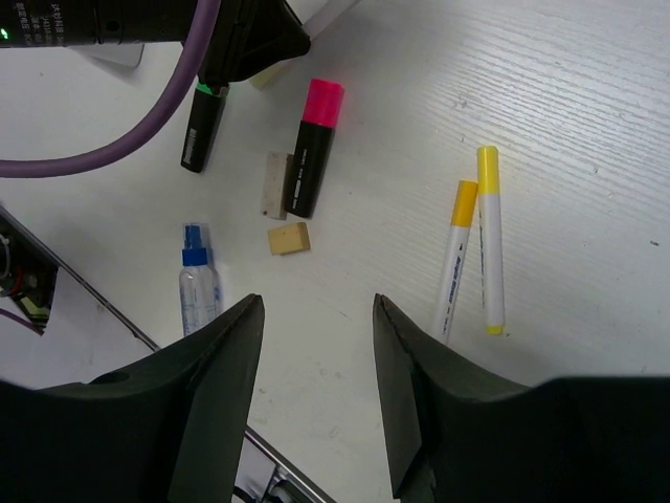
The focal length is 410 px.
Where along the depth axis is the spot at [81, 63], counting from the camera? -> 47.0 centimetres
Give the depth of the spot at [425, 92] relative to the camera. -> 28.4 centimetres
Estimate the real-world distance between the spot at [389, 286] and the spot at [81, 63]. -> 44.6 centimetres
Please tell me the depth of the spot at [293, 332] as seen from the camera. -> 35.9 centimetres
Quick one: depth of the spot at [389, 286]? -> 31.1 centimetres
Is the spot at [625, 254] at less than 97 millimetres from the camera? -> No
